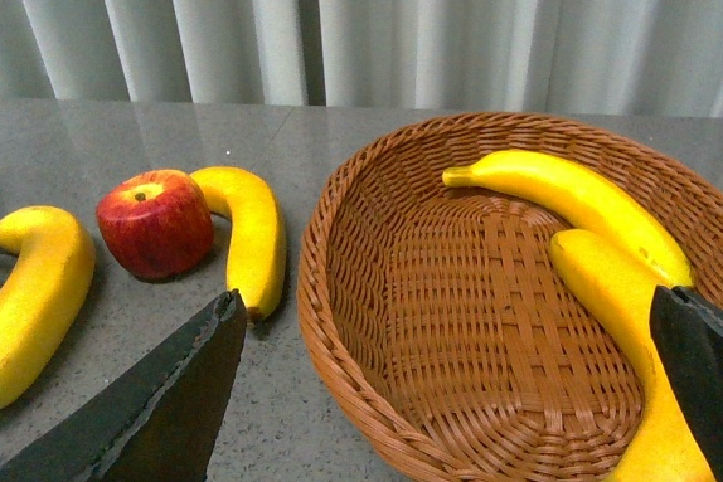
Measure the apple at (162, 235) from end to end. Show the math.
Physical size ≈ 7.3 cm
Edge pixels: (133, 177), (181, 272)
Apparent size = √((181 - 133)² + (272 - 177)²) = 106 px
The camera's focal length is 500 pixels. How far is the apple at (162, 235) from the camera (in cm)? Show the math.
Distance = focal length · physical size / apparent size = 500 · 7.3 / 106 = 34.4 cm
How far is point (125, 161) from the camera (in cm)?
49.4
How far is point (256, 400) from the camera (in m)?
0.26
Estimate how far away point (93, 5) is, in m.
0.61
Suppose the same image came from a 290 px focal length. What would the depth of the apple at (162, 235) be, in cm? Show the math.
Distance = focal length · physical size / apparent size = 290 · 7.3 / 106 = 20.0 cm
